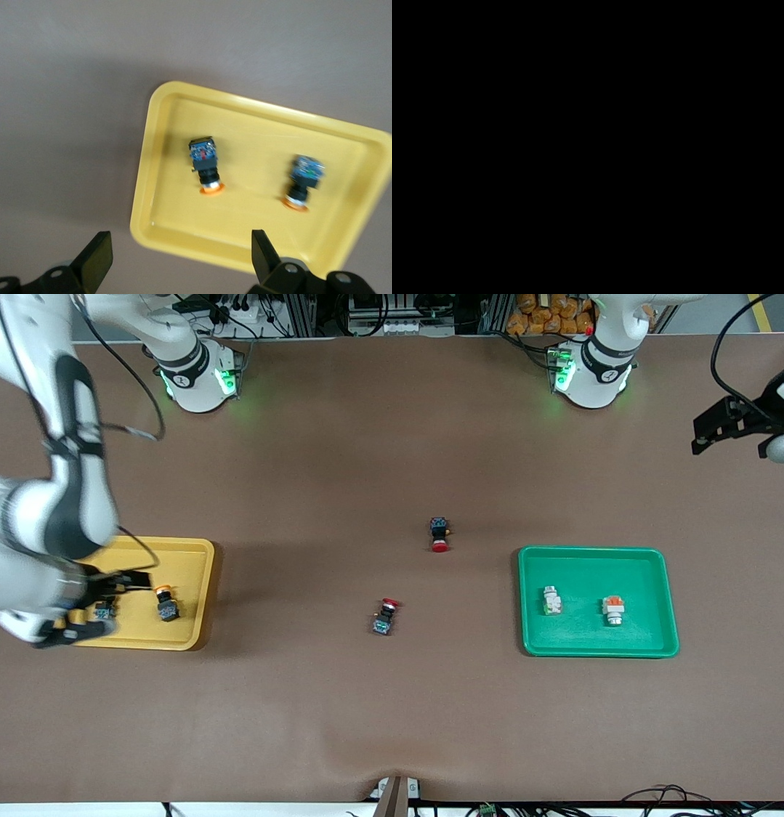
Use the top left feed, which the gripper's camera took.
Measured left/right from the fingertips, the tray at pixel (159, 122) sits 1.6 inches left.
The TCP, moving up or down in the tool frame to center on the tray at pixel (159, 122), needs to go 2.9 inches up.
